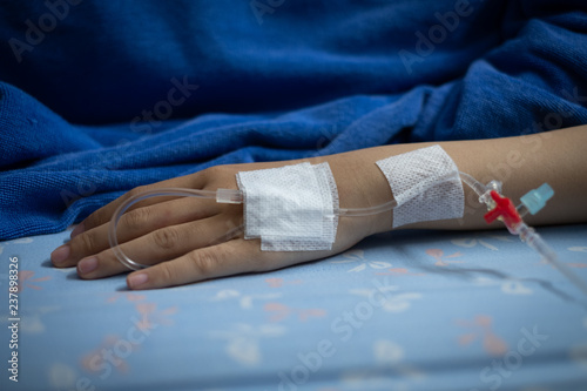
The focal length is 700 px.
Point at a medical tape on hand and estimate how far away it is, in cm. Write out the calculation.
Position in the image: (290, 207)
Edges: (243, 195), (337, 217)
Apparent size = √((337 − 243)² + (217 − 195)²) = 97 px
Physical size ≈ 5.3 cm
Depth = focal length × physical size / apparent size = 700 × 5.3 / 97 = 38.2 cm
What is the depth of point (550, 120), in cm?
43.7
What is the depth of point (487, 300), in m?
0.341
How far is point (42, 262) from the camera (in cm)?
39.7
